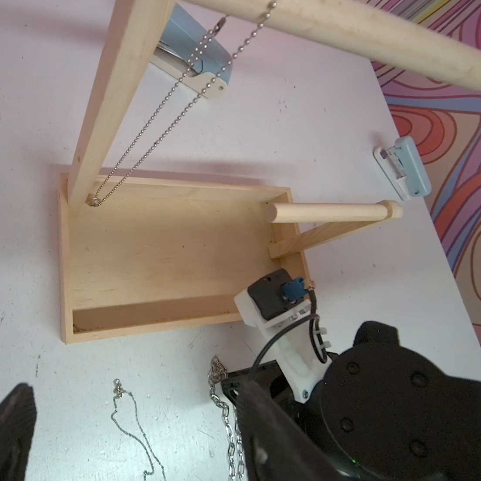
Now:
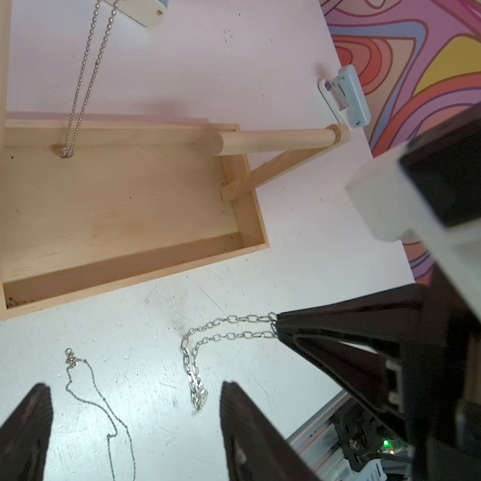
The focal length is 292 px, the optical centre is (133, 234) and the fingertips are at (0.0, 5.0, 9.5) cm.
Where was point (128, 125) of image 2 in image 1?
[187, 184]
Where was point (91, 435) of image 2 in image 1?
[129, 468]
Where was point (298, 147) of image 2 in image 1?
[349, 219]
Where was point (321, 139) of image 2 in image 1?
[372, 214]
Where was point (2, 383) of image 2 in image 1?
[58, 401]
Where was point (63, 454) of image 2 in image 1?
out of view
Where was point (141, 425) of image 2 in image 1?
[176, 469]
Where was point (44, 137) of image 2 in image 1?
[115, 189]
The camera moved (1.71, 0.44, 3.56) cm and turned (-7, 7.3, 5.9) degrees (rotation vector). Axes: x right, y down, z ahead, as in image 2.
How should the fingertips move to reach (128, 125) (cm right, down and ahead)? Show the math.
Match in image 1: (187, 184)
Lens distortion: small, but non-square pixels can throw off triangulation
Depth ≈ 29.8 cm
Right of the camera ≈ -0.6 cm
Down from the camera ≈ -10.4 cm
From the fingertips = (right, down, depth) - fingertips = (-0.6, -10.4, 29.8) - (0.0, 5.0, 9.5) = (-0.6, -15.4, 20.3) cm
Between the fingers? no
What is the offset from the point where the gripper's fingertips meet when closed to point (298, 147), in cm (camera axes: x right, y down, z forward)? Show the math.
Match in image 1: (349, 219)
Lens distortion: small, but non-square pixels can throw off triangulation
Depth ≈ 23.6 cm
Right of the camera ≈ 13.3 cm
Down from the camera ≈ -6.6 cm
From the fingertips = (right, down, depth) - fingertips = (13.3, -6.6, 23.6) - (0.0, 5.0, 9.5) = (13.3, -11.6, 14.1) cm
Between the fingers? no
